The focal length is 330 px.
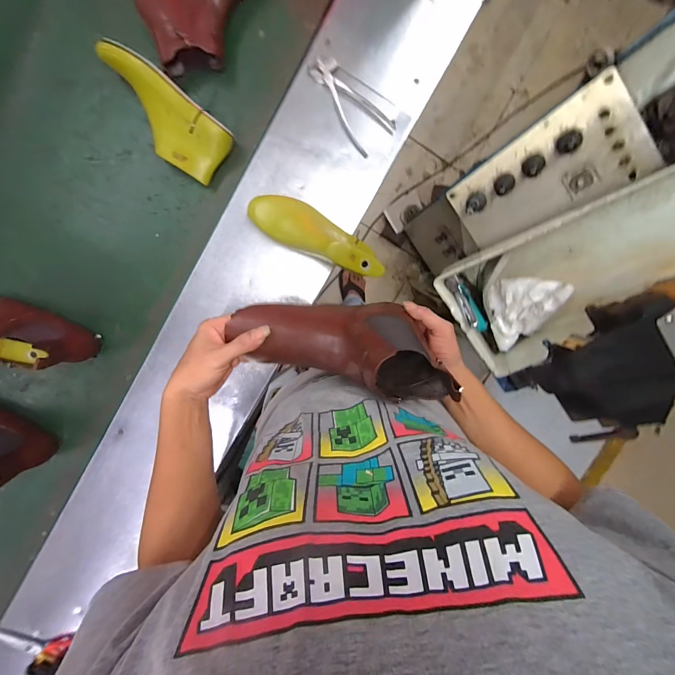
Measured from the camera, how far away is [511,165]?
0.730 m

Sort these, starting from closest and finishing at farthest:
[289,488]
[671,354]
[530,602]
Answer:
[530,602]
[289,488]
[671,354]

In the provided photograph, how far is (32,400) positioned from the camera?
2.394 feet

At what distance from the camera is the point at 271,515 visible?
26.1 cm

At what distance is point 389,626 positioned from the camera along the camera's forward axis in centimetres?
18.4

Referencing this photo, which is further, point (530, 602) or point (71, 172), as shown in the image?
point (71, 172)

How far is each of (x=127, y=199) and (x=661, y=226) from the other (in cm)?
102.8

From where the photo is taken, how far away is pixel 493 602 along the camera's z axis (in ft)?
0.619

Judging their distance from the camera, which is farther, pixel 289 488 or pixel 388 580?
pixel 289 488

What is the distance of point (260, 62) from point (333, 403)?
70.7cm

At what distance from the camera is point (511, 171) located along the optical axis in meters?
0.734

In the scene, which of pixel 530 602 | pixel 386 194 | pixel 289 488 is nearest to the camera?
pixel 530 602

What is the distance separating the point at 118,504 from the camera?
76.1 cm

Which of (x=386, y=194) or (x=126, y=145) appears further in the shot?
(x=386, y=194)

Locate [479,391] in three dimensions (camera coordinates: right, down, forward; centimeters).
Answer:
(19.9, 7.5, 45.8)

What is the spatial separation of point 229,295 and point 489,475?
549 millimetres

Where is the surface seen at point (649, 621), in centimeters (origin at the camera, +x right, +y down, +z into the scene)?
(17.7, 16.1, 18.5)

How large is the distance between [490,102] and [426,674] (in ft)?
6.758

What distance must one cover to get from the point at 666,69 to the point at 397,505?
1.113m

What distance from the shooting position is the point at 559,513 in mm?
243

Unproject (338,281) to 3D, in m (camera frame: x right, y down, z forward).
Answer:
(0.004, -0.251, 1.453)

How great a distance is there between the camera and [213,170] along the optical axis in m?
0.641

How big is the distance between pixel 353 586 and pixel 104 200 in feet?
2.622
